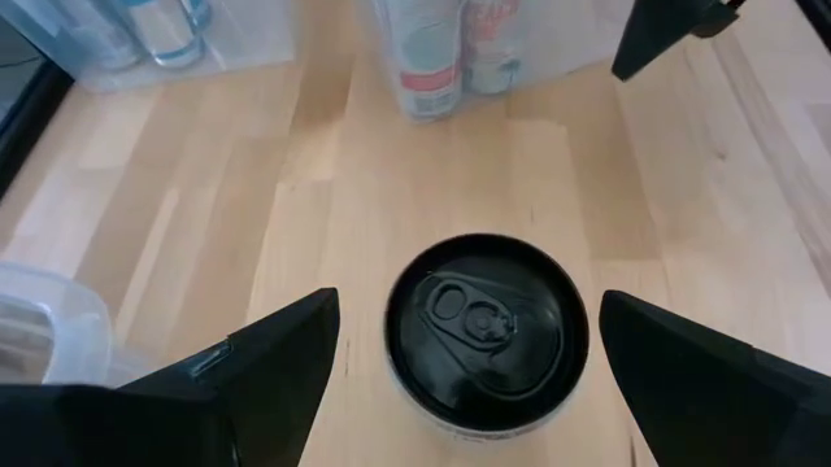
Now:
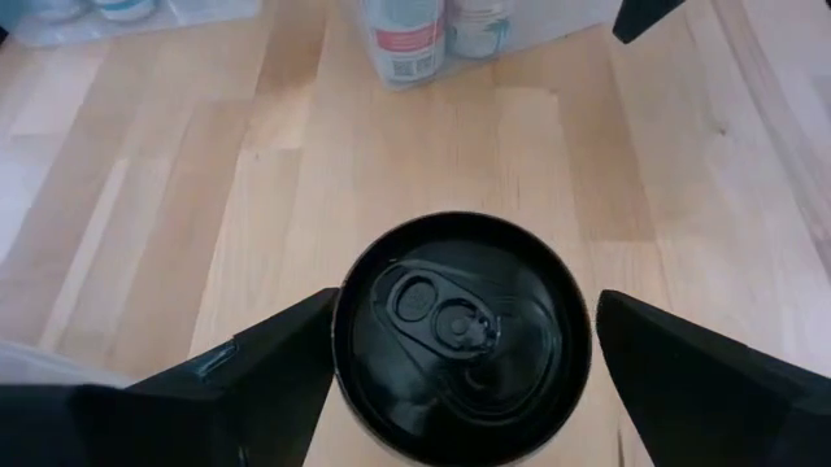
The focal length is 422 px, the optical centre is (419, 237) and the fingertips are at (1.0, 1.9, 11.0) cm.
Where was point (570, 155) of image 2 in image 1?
[579, 181]
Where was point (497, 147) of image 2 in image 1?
[511, 175]
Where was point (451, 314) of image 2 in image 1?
[477, 313]
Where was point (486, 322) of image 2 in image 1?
[505, 320]
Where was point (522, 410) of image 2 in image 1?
[534, 388]
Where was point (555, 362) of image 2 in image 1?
[560, 352]
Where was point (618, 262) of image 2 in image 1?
[626, 279]
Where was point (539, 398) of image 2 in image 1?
[548, 379]
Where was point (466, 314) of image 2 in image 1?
[489, 314]
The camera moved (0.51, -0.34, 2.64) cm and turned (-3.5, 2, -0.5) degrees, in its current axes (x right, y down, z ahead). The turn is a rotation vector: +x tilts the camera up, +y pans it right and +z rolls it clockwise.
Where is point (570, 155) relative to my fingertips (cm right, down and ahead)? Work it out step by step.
Match in image 1: (579, 181)
Lens distortion: small
Corrected for the turn = (579, 181) rotated by (3.5, -2, 0.5) degrees = (564, 157)
Parallax in x = 564 - 570 = -6 px, too small to triangulate
Depth by eye ~ 29.5 cm
Right of the camera ~ 10.7 cm
Down from the camera ~ -5.8 cm
Offset = (right, down, depth) - fingertips = (10.7, -5.8, 29.5) - (1.0, 1.9, 11.0) = (9.7, -7.7, 18.5) cm
Is that point where the fingertips would close? no
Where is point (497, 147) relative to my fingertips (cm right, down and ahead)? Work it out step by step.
Match in image 1: (511, 175)
Lens distortion: small
Corrected for the turn = (511, 175) rotated by (3.5, -2, 0.5) degrees = (497, 150)
Parallax in y = 150 - 147 = 3 px, too small to triangulate
Depth by eye ~ 30.1 cm
Right of the camera = (x - centre x) * depth / focal length = (497 - 419) * 30.1 / 422 = 5.6 cm
Down from the camera = (y - centre y) * depth / focal length = (147 - 237) * 30.1 / 422 = -6.4 cm
Offset = (right, down, depth) - fingertips = (5.6, -6.4, 30.1) - (1.0, 1.9, 11.0) = (4.6, -8.3, 19.1) cm
Is that point where the fingertips would close? no
